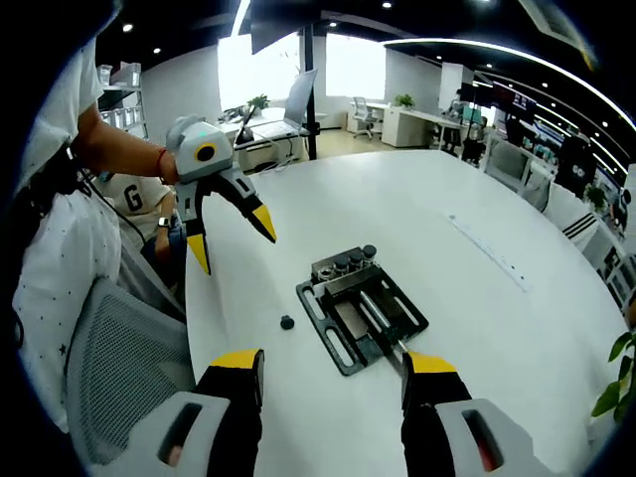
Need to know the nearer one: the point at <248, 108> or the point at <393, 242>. the point at <393, 242>
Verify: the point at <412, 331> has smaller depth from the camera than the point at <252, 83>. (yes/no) yes
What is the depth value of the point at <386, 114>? 10.6 ft
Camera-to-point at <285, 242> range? 1.3 ft
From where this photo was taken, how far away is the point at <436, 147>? 11.1 ft
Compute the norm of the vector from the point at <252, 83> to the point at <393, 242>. 14.4 ft
